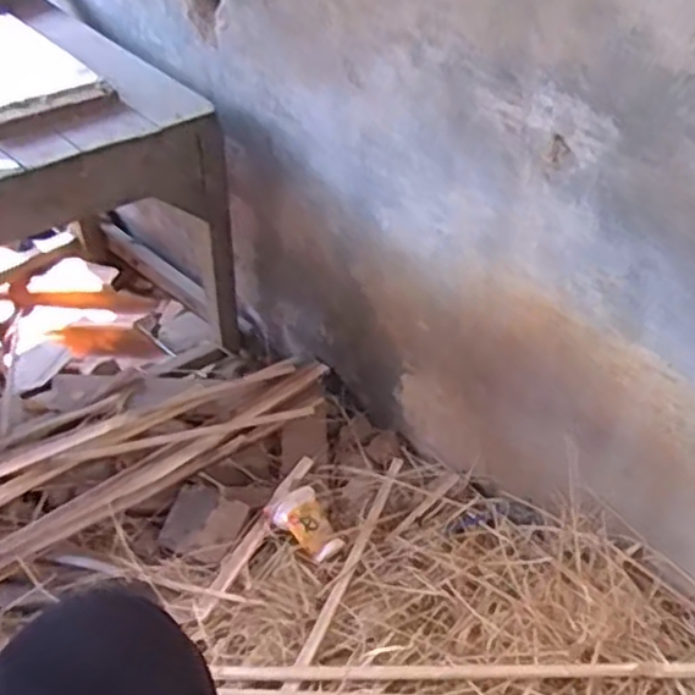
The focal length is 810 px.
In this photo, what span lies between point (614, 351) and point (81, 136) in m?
0.664

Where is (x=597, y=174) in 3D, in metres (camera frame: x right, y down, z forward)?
(0.237, -0.157, 0.772)

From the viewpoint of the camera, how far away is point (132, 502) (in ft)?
3.648

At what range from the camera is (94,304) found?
148.0cm

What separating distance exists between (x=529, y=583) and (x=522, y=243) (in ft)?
1.376

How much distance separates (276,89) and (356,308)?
310 millimetres

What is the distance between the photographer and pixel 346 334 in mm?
1284

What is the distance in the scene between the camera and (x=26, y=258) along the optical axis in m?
1.551

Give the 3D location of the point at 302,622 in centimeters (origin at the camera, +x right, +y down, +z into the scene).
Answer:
(-5.5, 34.2, 97.8)

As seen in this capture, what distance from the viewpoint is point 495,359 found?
1026 mm

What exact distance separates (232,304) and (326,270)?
0.652ft

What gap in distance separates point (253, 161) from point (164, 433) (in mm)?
395

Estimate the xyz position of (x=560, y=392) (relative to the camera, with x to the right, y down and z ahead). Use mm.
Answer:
(249, 56, 928)

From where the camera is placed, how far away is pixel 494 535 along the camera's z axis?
1.047m

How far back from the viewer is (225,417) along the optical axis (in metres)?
1.233

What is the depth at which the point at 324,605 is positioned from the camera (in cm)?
99.6

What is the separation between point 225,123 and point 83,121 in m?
0.182

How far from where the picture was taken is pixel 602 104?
738 mm
